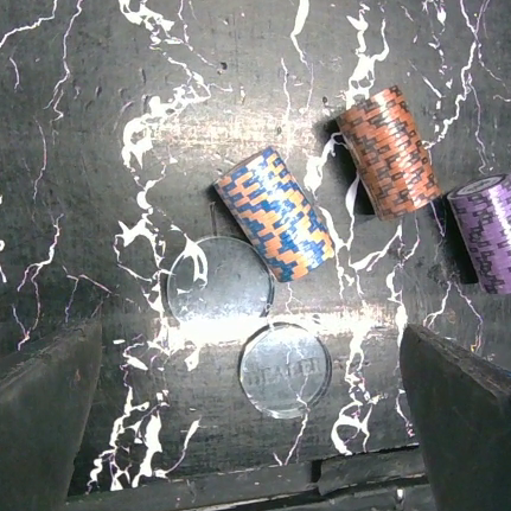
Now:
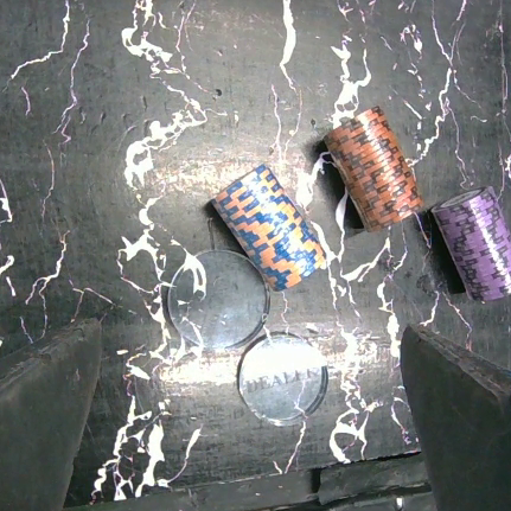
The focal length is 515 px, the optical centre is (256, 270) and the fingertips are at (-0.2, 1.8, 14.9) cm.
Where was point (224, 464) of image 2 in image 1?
[223, 455]
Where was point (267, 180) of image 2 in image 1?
[274, 165]
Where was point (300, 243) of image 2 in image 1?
[308, 234]
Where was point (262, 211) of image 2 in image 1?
[268, 198]
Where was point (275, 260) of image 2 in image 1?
[281, 251]
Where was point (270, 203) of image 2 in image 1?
[277, 190]
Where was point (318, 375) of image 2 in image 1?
[322, 367]
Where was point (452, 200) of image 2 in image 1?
[470, 187]
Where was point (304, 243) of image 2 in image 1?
[312, 234]
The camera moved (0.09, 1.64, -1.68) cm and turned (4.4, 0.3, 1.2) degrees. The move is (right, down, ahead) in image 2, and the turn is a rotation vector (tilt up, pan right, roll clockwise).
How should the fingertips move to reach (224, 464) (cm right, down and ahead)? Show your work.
Match in image 1: (223, 455)
Lens distortion: small
Without the rotation = (223, 455) rotated by (-4.4, -0.3, -1.2) degrees = (224, 502)
Shift in y = 502 - 464 = 38 px
Pixels from centre = 502 - 270 = 232 px
Depth = (focal length · move down - pixels from centre · move ahead) / shift = (515 · 1.64 - 232 · (-1.68)) / 38 = (844.6 - (-389.76)) / 38 = 1234.36 / 38 = 32.5 cm
Right of the camera = (x - centre x) · depth / focal length = (224 - 256) · 32.5 / 515 = -2.0 cm
Down from the camera = (y - centre y) · depth / focal length = (464 - 270) · 32.5 / 515 = 12.2 cm
Offset = (right, down, depth) - fingertips = (-2.0, 12.2, 32.5) - (-0.2, 1.8, 14.9) = (-1.8, 10.4, 17.6) cm
If I closed now, would that point be between the fingertips? no
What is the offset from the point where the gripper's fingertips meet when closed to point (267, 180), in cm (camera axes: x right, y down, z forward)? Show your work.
Match in image 1: (274, 165)
Lens distortion: small
Without the rotation = (274, 165) rotated by (-4.4, -0.3, -1.2) degrees = (269, 205)
Shift in y = 205 - 180 = 25 px
Pixels from centre = 205 - 270 = -65 px
Depth = (focal length · move down - pixels from centre · move ahead) / shift = (515 · 1.64 - (-65) · (-1.68)) / 25 = (844.6 - 109.2) / 25 = 735.4 / 25 = 29.4 cm
Right of the camera = (x - centre x) · depth / focal length = (267 - 256) · 29.4 / 515 = 0.6 cm
Down from the camera = (y - centre y) · depth / focal length = (180 - 270) · 29.4 / 515 = -5.1 cm
Offset = (right, down, depth) - fingertips = (0.6, -5.1, 29.4) - (-0.2, 1.8, 14.9) = (0.8, -6.9, 14.5) cm
If I closed now, would that point be between the fingertips? no
